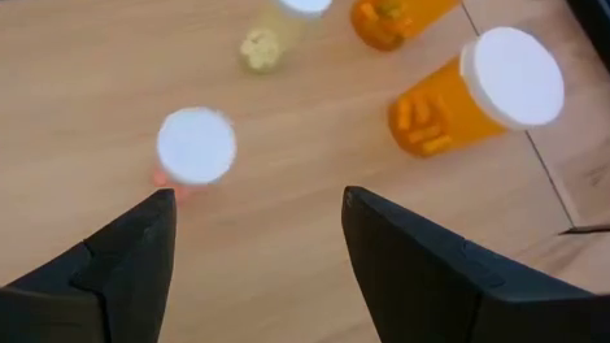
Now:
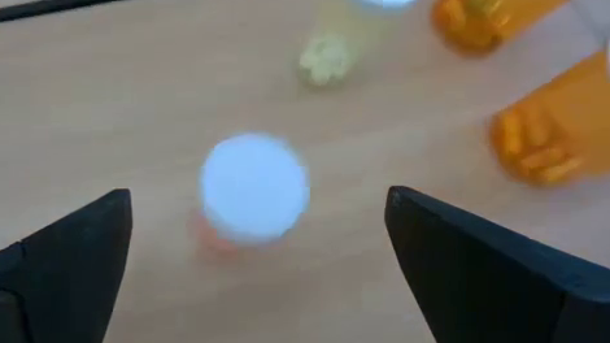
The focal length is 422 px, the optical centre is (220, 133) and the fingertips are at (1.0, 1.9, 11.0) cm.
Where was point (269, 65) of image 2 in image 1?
[215, 51]
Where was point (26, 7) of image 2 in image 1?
out of view
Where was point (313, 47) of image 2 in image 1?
[251, 38]
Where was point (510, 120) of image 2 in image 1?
[403, 103]
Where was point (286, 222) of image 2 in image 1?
[219, 174]
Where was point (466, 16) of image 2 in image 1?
[378, 17]
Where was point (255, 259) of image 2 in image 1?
[197, 208]
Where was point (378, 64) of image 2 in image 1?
[304, 53]
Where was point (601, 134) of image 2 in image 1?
[459, 116]
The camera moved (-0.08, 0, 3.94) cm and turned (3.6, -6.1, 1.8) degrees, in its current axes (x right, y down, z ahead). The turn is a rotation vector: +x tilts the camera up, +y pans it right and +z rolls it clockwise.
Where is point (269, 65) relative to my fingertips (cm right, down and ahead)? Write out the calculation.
In image 1: (215, 51)
Lens distortion: small, but there's too little parallax to triangulate reliably
Depth ≈ 18.5 cm
Right of the camera = (x - centre x) * depth / focal length = (269 - 220) * 18.5 / 422 = 2.1 cm
Down from the camera = (y - centre y) * depth / focal length = (65 - 133) * 18.5 / 422 = -3.0 cm
Offset = (right, down, depth) - fingertips = (2.1, -3.0, 18.5) - (1.0, 1.9, 11.0) = (1.1, -4.9, 7.5) cm
Would closing now pinch that exact spot? no
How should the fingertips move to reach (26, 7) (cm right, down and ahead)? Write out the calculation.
In image 1: out of view, so can't triangulate
Depth ≈ 20.7 cm
Right of the camera = (x - centre x) * depth / focal length = (26 - 220) * 20.7 / 422 = -9.5 cm
Down from the camera = (y - centre y) * depth / focal length = (7 - 133) * 20.7 / 422 = -6.2 cm
Offset = (right, down, depth) - fingertips = (-9.5, -6.2, 20.7) - (1.0, 1.9, 11.0) = (-10.5, -8.1, 9.7) cm
Would closing now pinch that exact spot? no
